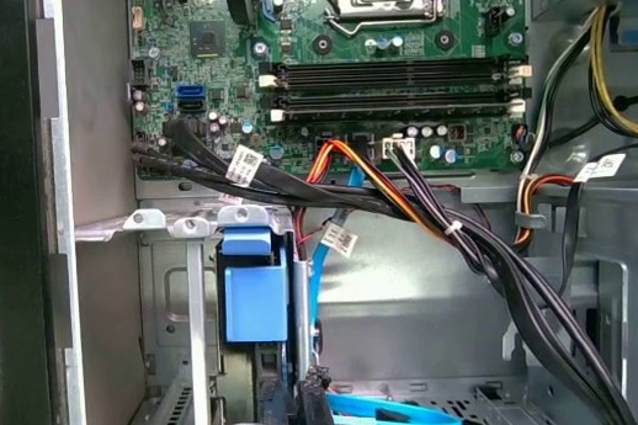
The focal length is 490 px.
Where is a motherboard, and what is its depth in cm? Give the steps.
Location: (293, 27)
Edge pixels: (131, 41), (525, 41)
Size in the image = 525 - 131 = 394 px
True size ≈ 24.2 cm
Depth = focal length × true size / size in the image = 490 × 24.2 / 394 = 30.1 cm
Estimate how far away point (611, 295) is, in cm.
29.3
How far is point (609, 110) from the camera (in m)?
0.27
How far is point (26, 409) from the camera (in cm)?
15.6
